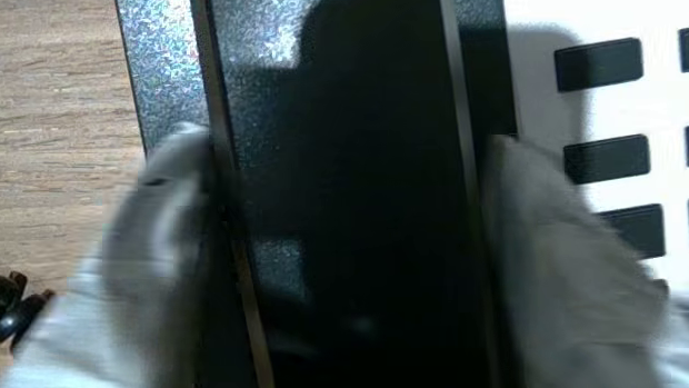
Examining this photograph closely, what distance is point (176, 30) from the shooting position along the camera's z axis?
0.12m

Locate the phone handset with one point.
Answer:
(335, 113)

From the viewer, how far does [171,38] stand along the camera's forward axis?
0.12 metres

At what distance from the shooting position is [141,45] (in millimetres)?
117

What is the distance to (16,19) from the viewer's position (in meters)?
0.18

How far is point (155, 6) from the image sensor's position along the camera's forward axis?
0.379 ft

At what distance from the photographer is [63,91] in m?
0.18
